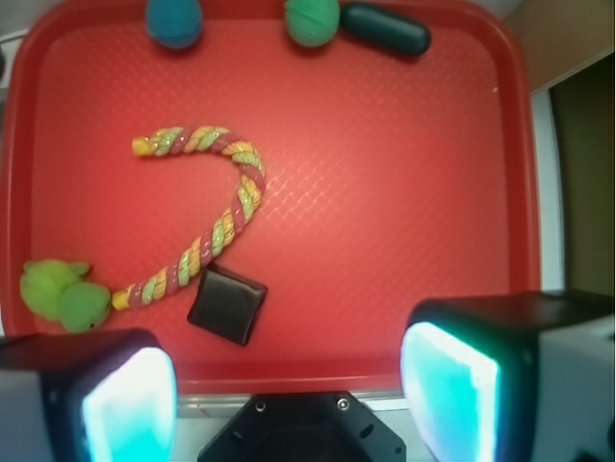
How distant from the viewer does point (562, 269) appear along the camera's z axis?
25.6cm

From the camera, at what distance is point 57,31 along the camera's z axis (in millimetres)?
231

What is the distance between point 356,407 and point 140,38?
0.327m

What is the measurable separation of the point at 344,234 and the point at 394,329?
0.083 metres

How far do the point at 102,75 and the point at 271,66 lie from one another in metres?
0.133

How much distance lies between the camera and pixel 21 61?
8.76 inches

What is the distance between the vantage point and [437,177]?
24.8 cm

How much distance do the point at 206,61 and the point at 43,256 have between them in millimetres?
194

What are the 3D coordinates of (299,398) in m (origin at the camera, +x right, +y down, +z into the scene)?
(0.005, 0.118, 0.226)

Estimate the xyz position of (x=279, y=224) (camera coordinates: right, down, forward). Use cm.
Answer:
(-1.0, -0.8, 23.9)

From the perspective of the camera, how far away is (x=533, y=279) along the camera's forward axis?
238mm

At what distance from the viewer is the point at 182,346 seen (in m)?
0.231

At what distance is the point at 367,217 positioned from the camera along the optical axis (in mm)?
243

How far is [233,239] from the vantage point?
0.228 metres

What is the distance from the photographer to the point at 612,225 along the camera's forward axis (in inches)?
8.58

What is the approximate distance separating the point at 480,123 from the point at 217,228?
226mm

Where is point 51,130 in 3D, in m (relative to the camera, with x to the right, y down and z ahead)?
(-0.187, -0.082, 0.232)

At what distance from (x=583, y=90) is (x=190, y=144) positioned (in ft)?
1.038
